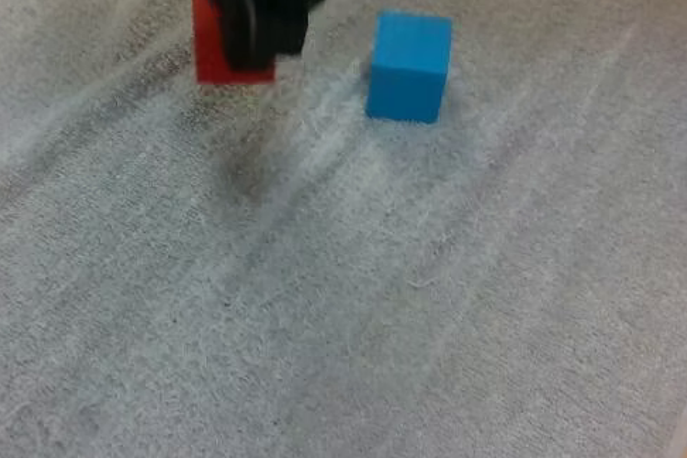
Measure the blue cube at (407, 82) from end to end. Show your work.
Real size: about 5.3 cm
Edge pixels: (402, 119), (417, 15)
Size in the image = sqrt((417 - 402)^2 + (119 - 15)^2) = 105 px
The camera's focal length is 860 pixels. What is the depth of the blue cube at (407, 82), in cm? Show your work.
Depth = focal length * real size / size in the image = 860 * 5.3 / 105 = 43.4 cm
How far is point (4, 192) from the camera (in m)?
0.434
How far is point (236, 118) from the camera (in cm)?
46.0
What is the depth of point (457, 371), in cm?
38.7
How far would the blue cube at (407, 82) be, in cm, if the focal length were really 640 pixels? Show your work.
Depth = focal length * real size / size in the image = 640 * 5.3 / 105 = 32.3 cm
